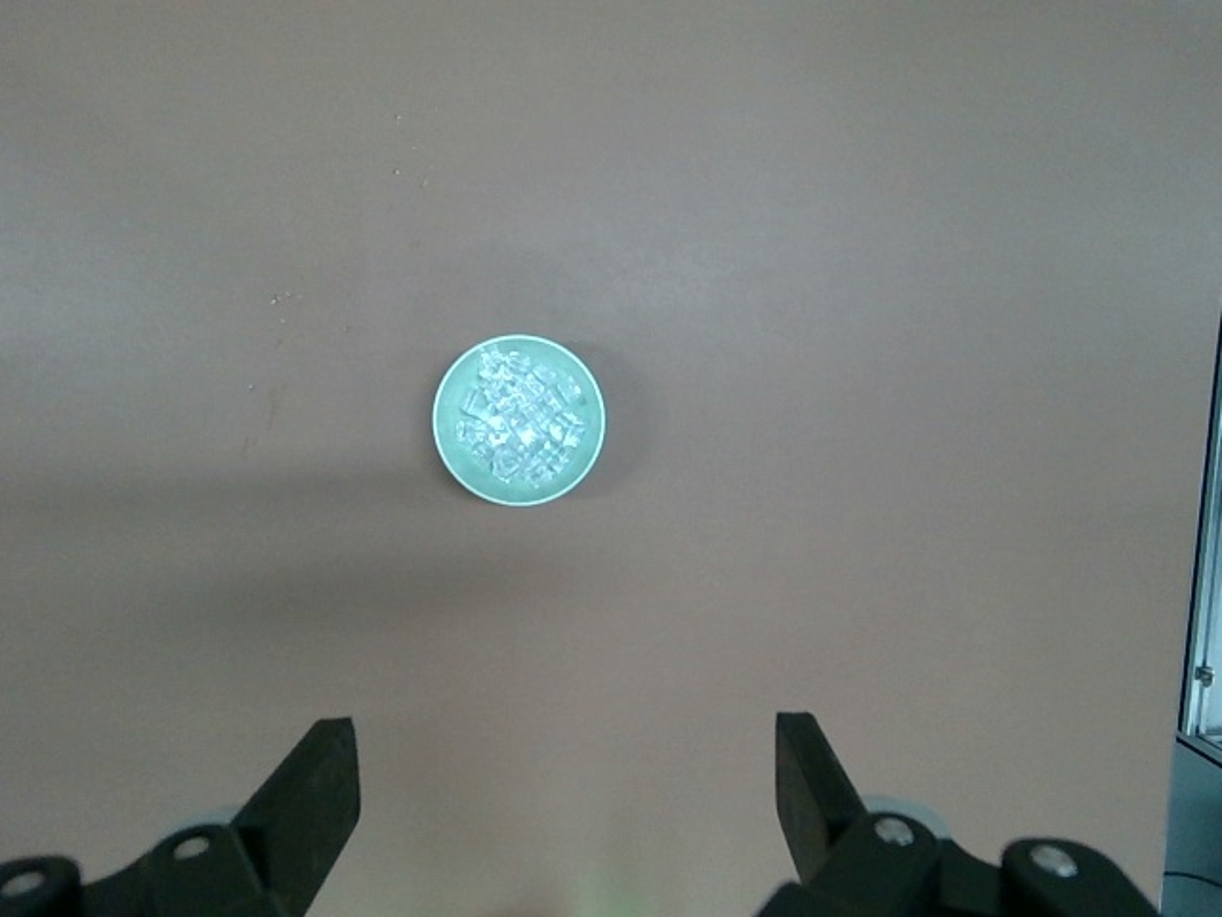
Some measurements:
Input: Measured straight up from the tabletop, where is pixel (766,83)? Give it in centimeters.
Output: 0.0 cm.
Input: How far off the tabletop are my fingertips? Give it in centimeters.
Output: 48.3 cm.
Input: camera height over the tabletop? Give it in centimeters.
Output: 63.7 cm.
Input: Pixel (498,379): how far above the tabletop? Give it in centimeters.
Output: 2.6 cm.
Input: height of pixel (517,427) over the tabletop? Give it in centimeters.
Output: 2.4 cm.
